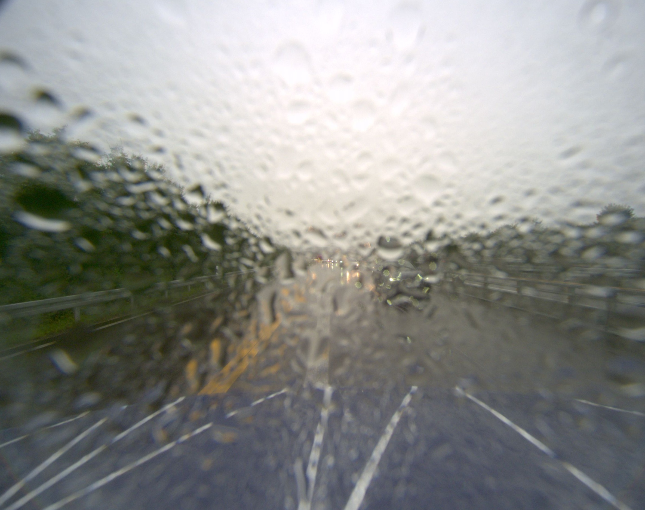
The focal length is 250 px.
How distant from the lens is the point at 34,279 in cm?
912

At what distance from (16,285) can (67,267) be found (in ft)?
6.30

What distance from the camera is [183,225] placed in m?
18.7

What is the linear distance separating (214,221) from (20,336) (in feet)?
54.1

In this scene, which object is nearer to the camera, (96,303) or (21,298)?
(96,303)

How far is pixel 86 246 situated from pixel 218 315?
895 cm

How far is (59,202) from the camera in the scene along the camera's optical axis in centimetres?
1036

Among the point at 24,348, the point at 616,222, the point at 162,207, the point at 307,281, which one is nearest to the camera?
the point at 24,348

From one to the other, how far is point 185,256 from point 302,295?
10.5 meters

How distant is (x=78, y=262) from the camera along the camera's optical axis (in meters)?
10.7

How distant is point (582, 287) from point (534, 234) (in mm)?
45678

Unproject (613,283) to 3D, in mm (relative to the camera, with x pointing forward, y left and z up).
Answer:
(10571, -13055, -1291)

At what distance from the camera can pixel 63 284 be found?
943 centimetres

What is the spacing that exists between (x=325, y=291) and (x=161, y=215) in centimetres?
1092

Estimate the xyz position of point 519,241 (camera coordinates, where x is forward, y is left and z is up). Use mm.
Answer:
(50202, -41115, 2703)

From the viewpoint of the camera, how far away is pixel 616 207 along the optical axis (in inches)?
1288

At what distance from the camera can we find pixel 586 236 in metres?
35.4

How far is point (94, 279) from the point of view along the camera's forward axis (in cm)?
1120

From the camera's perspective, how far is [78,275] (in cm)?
1067

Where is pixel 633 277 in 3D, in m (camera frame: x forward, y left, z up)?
(9.76, -12.88, -0.93)

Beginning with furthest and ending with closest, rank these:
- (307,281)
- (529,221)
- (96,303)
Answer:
(529,221) → (307,281) → (96,303)

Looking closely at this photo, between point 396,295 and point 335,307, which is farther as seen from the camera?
point 396,295

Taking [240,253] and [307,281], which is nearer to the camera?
[307,281]
